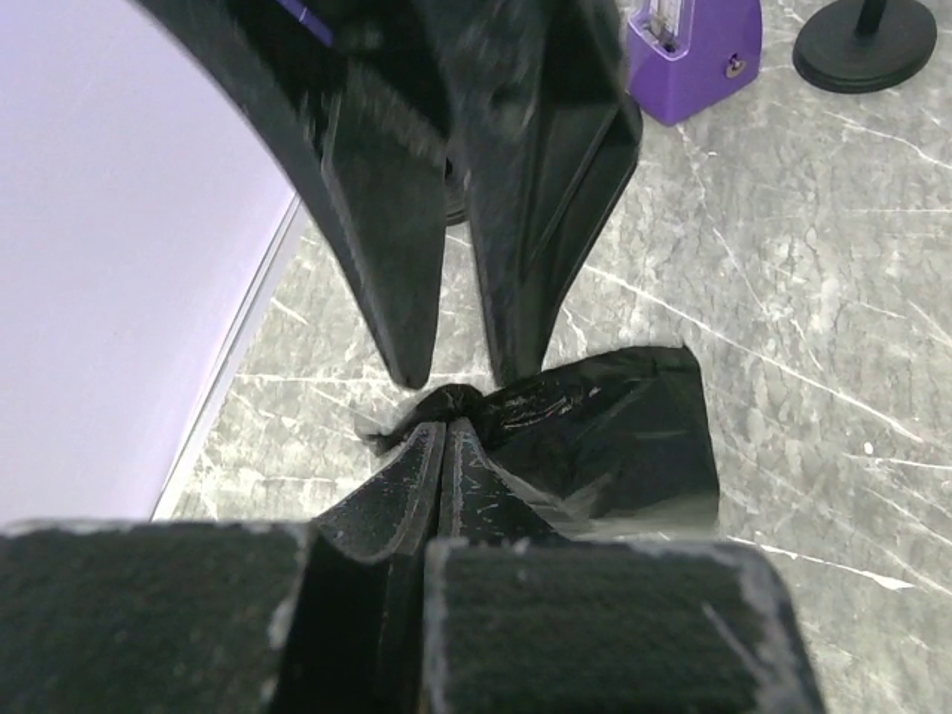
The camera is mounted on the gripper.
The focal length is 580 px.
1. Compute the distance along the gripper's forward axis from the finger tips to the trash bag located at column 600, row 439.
0.012 metres.
